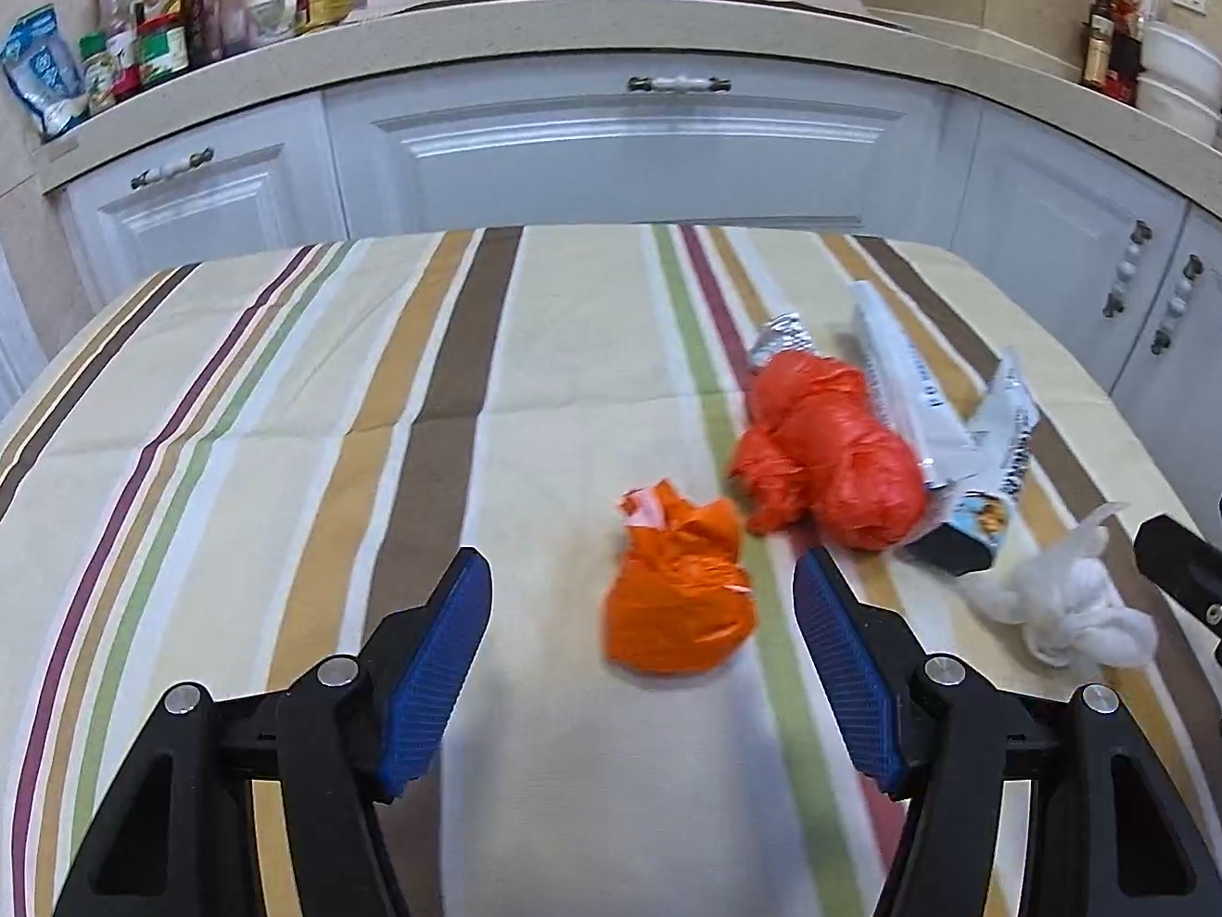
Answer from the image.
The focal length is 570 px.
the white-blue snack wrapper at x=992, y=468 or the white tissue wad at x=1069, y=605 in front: the white tissue wad
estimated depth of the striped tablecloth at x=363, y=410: 24.5 centimeters
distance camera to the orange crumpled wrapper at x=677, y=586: 14.6 centimeters
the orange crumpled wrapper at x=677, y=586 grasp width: 3.8 centimeters
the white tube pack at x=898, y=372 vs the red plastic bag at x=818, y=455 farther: the white tube pack
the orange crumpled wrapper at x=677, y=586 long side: 5.5 centimeters
